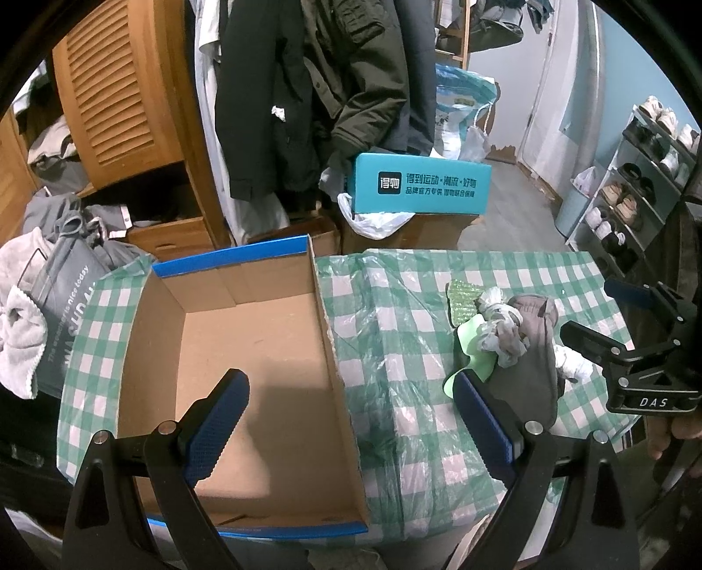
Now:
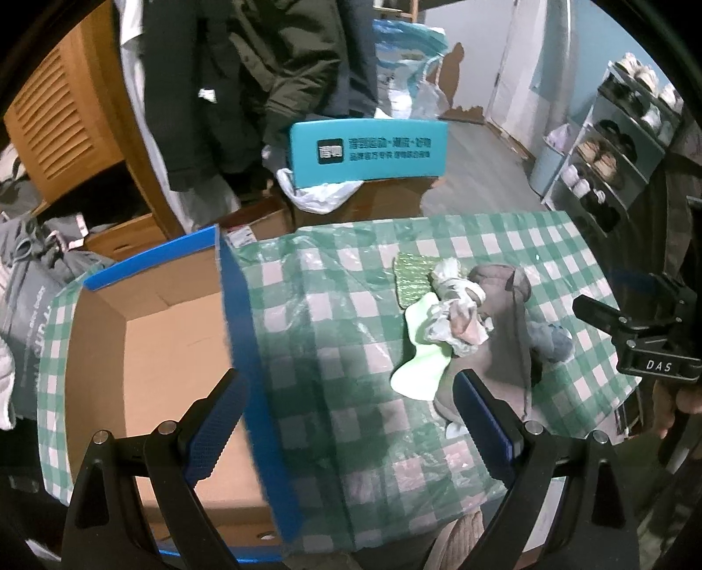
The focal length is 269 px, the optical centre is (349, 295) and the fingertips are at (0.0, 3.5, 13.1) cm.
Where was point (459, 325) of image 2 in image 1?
[505, 340]
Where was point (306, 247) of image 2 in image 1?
[375, 266]
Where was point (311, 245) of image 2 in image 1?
[378, 265]
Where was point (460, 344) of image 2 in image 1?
[506, 356]
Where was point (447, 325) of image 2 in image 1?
[496, 339]
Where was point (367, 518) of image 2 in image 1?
[417, 507]
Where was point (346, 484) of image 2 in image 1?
[403, 475]
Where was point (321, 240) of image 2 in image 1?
[387, 262]
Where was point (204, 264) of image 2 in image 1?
[289, 269]
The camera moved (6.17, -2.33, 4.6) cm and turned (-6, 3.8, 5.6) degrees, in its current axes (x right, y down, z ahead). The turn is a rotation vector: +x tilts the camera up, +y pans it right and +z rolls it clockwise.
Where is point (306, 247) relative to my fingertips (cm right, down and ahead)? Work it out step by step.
In image 1: (375, 266)
Lens distortion: small
Without the rotation = (375, 266) rotated by (6, -3.8, -5.6) degrees = (353, 236)
Disparity in x = 353 - 306 = 47 px
Pixels from centre = 353 - 349 = 4 px
Depth = (focal length * move right - pixels from centre * move ahead) / disparity = (269 * 6.17 - 4 * 4.6) / 47 = (1659.73 - 18.4) / 47 = 1641.33 / 47 = 34.9 cm
Right of the camera ≈ -5.6 cm
Down from the camera ≈ -6.4 cm
Offset = (right, down, depth) - fingertips = (-5.6, -6.4, 34.9) - (0.0, 3.5, 13.1) = (-5.6, -9.9, 21.8) cm
Would closing now pinch that exact spot? no
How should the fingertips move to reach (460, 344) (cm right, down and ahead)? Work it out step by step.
In image 1: (506, 356)
Lens distortion: too large to triangulate
Depth ≈ 23.6 cm
Right of the camera ≈ 10.5 cm
Down from the camera ≈ 4.6 cm
Offset = (right, down, depth) - fingertips = (10.5, 4.6, 23.6) - (0.0, 3.5, 13.1) = (10.5, 1.1, 10.5) cm
Would closing now pinch that exact spot? no
